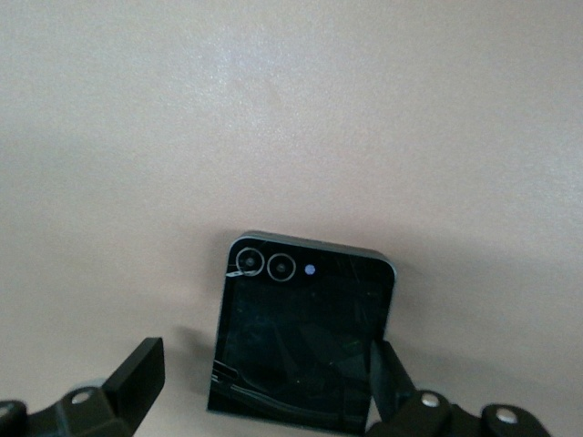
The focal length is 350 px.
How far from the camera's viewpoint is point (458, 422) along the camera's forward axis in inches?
3.96

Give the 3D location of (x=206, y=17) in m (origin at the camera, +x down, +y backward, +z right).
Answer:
(-0.088, -0.151, -0.038)

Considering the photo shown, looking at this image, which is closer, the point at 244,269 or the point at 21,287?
the point at 244,269

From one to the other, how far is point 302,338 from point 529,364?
10.8cm

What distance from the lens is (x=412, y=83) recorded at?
0.151 m

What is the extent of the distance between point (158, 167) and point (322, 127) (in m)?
0.076

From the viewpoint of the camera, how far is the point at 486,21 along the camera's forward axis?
14.6 cm

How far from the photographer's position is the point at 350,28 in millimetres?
149

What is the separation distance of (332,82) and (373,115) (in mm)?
22

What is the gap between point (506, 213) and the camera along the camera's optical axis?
155 millimetres

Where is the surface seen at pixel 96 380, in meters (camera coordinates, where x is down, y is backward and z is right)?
(0.080, -0.174, -0.098)

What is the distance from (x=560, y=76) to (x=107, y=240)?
0.699ft

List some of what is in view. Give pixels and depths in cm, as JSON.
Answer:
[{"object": "black phone", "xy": [301, 341], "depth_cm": 15.1}]

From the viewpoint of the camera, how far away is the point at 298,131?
0.510 feet

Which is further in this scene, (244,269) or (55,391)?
(55,391)

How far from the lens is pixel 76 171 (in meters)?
0.162

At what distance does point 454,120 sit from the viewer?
0.498ft
